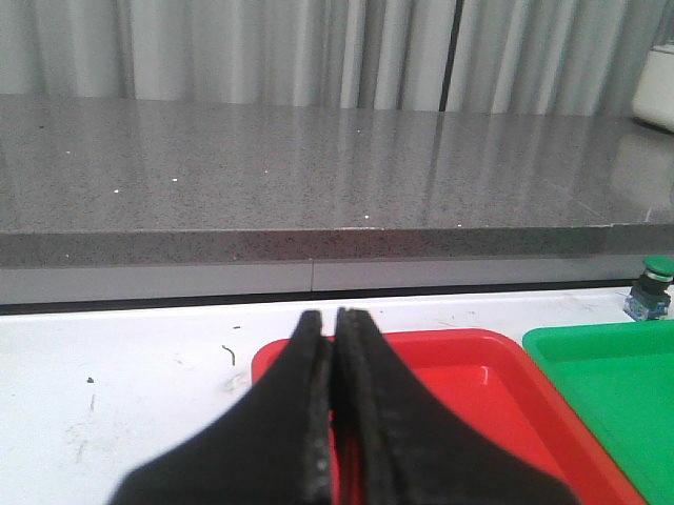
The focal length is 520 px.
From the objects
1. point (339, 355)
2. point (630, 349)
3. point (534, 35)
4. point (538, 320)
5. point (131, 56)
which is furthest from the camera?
point (534, 35)

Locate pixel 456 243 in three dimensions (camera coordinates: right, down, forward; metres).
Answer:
(0.143, 0.017, 0.623)

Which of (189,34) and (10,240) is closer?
(10,240)

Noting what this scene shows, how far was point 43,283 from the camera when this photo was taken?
556mm

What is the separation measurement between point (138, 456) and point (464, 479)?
1.341ft

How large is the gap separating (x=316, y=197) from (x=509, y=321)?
281 millimetres

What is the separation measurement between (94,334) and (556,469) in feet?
1.48

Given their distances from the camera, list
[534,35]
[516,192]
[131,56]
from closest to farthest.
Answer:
[516,192] < [131,56] < [534,35]

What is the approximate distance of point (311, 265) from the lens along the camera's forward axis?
23.88 inches

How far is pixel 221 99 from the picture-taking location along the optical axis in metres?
1.17

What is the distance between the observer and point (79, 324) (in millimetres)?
549

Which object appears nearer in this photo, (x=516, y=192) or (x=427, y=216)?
(x=427, y=216)

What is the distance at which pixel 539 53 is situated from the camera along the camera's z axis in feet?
4.17

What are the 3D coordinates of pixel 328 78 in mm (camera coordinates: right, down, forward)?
(-23, -353, 1211)

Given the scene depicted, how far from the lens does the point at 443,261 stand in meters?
0.64

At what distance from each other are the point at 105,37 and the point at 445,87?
0.77 meters

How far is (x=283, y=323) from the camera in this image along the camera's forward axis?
575 millimetres

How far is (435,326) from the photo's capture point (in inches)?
23.36

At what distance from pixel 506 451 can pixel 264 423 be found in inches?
1.29

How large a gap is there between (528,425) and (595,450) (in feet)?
0.22

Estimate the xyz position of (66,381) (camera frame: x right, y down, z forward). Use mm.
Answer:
(-245, 138, 471)

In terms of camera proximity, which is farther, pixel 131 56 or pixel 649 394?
pixel 131 56

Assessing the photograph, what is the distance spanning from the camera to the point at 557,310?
642 millimetres
